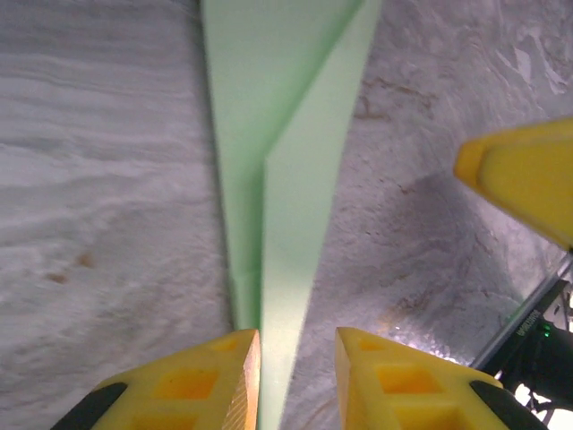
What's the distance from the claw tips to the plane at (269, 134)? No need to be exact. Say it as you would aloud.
Seventy-six millimetres
